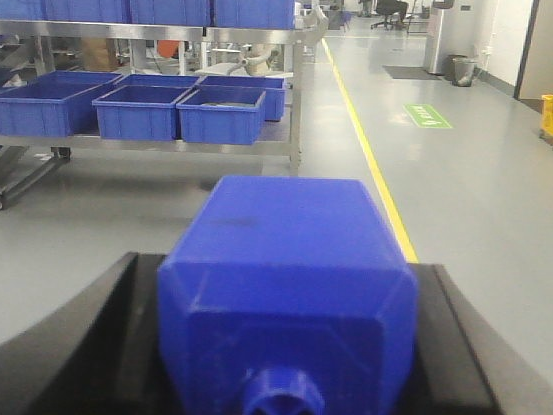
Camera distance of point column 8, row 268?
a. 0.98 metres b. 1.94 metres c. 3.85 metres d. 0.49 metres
b.
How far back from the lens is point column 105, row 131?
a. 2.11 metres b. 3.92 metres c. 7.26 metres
a.
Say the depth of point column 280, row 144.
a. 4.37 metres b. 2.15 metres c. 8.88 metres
b.
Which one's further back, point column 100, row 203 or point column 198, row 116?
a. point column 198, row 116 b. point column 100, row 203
b.
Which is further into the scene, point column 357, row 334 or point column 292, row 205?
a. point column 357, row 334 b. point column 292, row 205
b.
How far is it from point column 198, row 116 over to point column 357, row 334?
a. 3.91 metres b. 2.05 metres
b.
